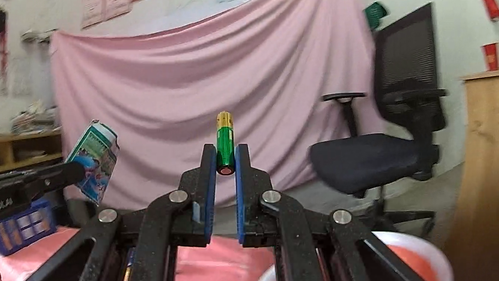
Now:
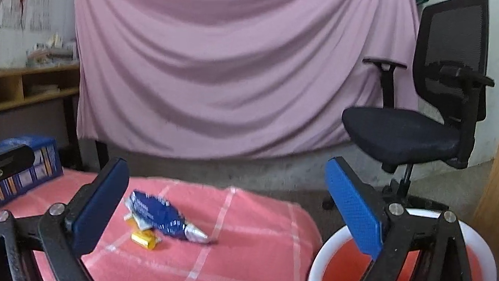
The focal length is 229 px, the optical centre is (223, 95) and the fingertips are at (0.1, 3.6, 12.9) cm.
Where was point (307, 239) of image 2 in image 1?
[258, 268]
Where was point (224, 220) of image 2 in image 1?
[187, 257]
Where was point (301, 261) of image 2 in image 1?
out of view
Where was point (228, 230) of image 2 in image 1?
[189, 264]
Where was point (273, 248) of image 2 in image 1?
[223, 275]
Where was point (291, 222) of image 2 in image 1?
[243, 256]
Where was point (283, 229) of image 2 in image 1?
[234, 261]
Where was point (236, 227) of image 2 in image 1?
[195, 262]
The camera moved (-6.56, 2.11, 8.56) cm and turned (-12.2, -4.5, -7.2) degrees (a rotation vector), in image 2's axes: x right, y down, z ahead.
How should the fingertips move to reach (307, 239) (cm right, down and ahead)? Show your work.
Same point in image 1: (258, 268)
Lens distortion: too large to triangulate
Estimated depth ≈ 25.0 cm
Right of the camera ≈ 11.3 cm
Down from the camera ≈ 19.4 cm
From the fingertips = (right, down, depth) - fingertips = (11.3, 19.4, 25.0) - (0.1, 3.6, 12.9) = (11.2, 15.8, 12.1) cm
Between the fingers? no
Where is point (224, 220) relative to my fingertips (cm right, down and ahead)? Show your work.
Same point in image 1: (187, 257)
Lens distortion: too large to triangulate
Estimated depth ≈ 28.3 cm
Right of the camera ≈ 0.1 cm
Down from the camera ≈ 17.3 cm
From the fingertips = (right, down, depth) - fingertips = (0.1, 17.3, 28.3) - (0.1, 3.6, 12.9) = (0.0, 13.7, 15.4) cm
Between the fingers? no
